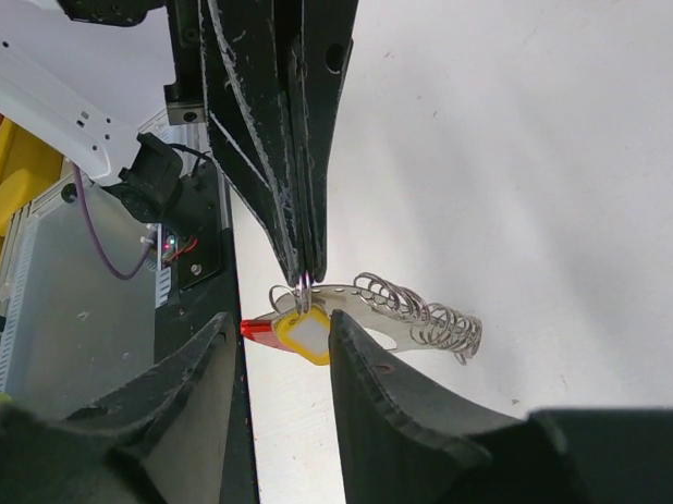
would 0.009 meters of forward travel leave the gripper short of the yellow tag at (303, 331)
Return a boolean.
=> True
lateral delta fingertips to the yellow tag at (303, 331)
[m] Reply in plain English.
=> The sideways correction needed to align the end effector with the yellow tag at (303, 331) is 0.008 meters right.
